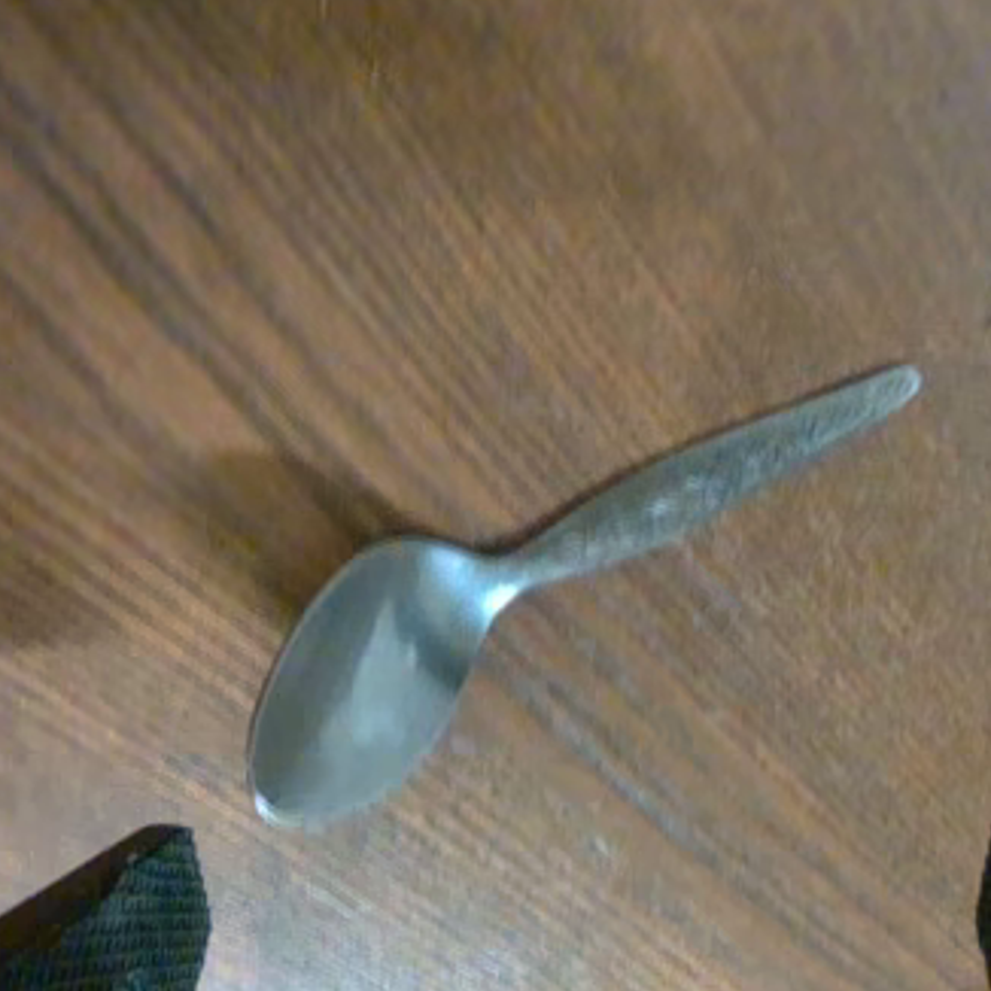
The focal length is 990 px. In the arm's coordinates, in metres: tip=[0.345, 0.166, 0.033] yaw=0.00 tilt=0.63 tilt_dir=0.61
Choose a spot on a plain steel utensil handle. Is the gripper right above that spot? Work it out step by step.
Plain steel utensil handle: at (694, 481)
Where the gripper would land: (420, 740)
Offset right in the image ≈ 0.047 m
Offset up in the image ≈ 0.033 m
Image right, in the arm's axes = (cos(yaw), sin(yaw)) = (cos(0.00), sin(0.00)) = (1.000, 0.000)
Image up, in the arm's axes = (-sin(yaw), cos(yaw)) = (0.000, 1.000)
Move = offset right × image right + offset up × image up = 0.047 × (1.000, 0.000) + 0.033 × (0.000, 1.000) = (0.047, 0.033) m
Goal = tip + move = (0.345, 0.166) + (0.047, 0.033) = (0.392, 0.199) m
Length of the move = √(0.047² + 0.033²) = 0.057 m
Lined up (within 0.02 m)? 0.057 ≥ 0.02, so no
